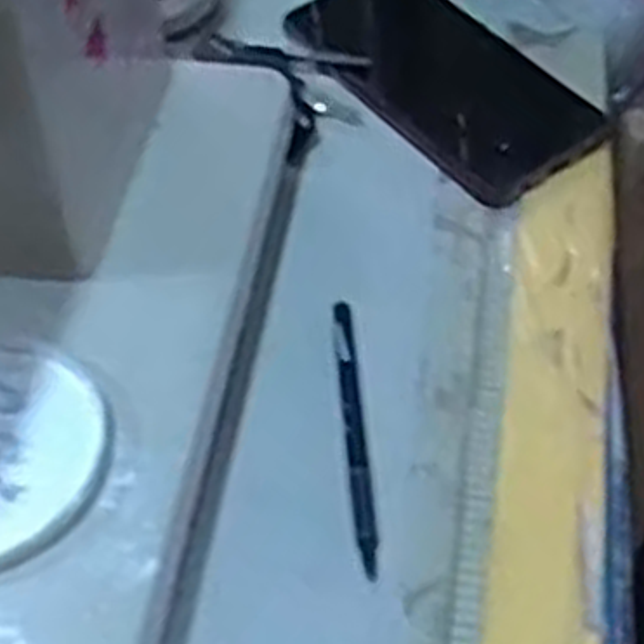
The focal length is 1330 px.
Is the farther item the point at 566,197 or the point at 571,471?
the point at 566,197

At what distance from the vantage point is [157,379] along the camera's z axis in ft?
1.552

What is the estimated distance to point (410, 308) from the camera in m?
0.559

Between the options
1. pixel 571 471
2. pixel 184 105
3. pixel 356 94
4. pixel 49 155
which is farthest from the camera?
pixel 356 94

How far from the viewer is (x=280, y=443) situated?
20.45 inches

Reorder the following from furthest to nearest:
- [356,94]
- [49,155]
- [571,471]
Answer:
[356,94] > [571,471] > [49,155]

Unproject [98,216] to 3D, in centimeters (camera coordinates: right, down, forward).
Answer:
(-8.5, -4.0, 50.3)

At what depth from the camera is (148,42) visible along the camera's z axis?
0.542 m

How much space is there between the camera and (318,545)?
0.496 meters

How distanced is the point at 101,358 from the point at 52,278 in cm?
4.1

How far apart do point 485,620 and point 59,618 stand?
5.77 inches

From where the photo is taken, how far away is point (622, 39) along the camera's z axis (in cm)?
68.2

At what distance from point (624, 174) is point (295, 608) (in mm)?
291

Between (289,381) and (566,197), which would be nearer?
(289,381)

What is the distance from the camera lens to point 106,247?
0.512 metres

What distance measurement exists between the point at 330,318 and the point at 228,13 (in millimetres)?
220

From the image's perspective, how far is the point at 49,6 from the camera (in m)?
0.431

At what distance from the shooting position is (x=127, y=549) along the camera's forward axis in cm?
43.2

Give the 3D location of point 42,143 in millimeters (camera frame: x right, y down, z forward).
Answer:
(-95, -61, 448)

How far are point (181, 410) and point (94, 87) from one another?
0.401 feet

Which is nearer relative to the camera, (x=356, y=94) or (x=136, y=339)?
(x=136, y=339)

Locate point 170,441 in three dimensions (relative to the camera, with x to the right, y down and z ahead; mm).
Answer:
(-51, 40, 456)

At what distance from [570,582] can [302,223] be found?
19.5cm
